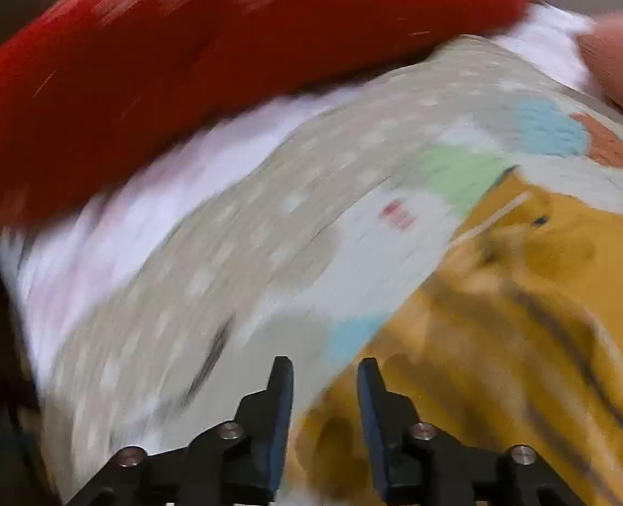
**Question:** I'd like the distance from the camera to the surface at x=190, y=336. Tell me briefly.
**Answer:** About 19.7 cm from the camera.

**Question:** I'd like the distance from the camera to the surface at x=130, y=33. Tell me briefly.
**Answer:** About 21.7 cm from the camera.

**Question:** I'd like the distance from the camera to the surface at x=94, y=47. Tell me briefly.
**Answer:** About 20.5 cm from the camera.

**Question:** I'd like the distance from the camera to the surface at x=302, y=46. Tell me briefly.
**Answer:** About 31.3 cm from the camera.

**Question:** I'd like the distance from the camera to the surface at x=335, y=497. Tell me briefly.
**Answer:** About 13.1 cm from the camera.

